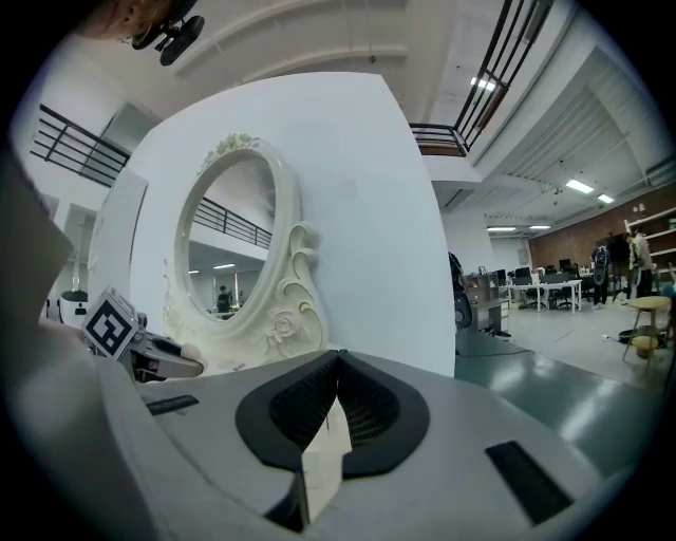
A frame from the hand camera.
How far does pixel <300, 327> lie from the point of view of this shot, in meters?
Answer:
0.325 m
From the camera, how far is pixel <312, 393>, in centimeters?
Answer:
7.3 cm
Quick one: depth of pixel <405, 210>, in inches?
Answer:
15.1 in
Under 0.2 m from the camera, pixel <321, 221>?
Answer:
no
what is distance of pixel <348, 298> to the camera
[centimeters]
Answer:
37.4 cm
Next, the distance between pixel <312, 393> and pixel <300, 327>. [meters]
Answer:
0.267 m
